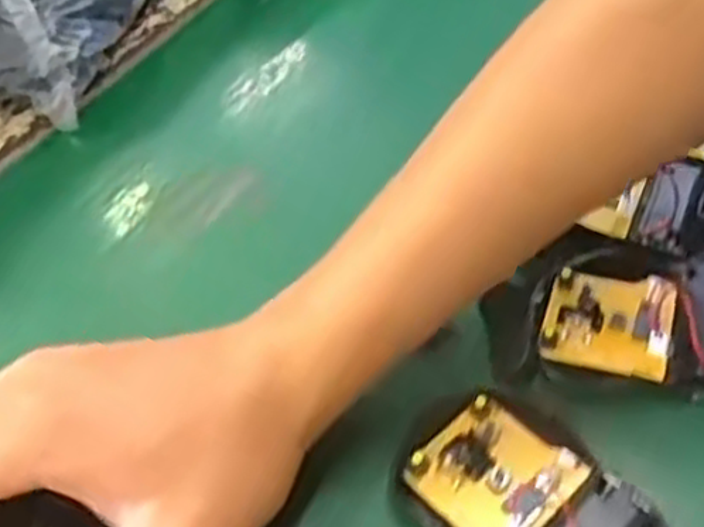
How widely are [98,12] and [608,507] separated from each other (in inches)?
13.18

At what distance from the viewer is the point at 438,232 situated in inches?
11.53

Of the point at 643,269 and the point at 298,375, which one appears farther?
the point at 643,269

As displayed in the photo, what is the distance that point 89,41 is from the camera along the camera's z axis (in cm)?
46.1

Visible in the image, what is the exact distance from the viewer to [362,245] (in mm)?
293

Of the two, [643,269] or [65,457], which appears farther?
[643,269]

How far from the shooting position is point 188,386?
0.291m

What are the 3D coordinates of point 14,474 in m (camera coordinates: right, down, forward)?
(-0.089, 0.055, 0.285)

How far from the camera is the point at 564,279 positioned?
1.173 ft

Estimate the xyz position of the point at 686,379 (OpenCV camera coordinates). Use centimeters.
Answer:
(12.3, 4.3, 33.7)

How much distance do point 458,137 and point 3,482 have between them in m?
0.158

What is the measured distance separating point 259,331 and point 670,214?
17.7cm

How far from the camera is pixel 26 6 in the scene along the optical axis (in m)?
0.452

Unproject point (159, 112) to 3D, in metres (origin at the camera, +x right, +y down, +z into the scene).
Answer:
(-0.105, -0.086, 0.540)

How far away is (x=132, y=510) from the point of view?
0.939 feet

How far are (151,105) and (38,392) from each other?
272 millimetres

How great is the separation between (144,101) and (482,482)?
0.305m

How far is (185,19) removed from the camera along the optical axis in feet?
1.686

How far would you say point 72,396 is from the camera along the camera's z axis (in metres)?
0.286

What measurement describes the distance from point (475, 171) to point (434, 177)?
0.013 m
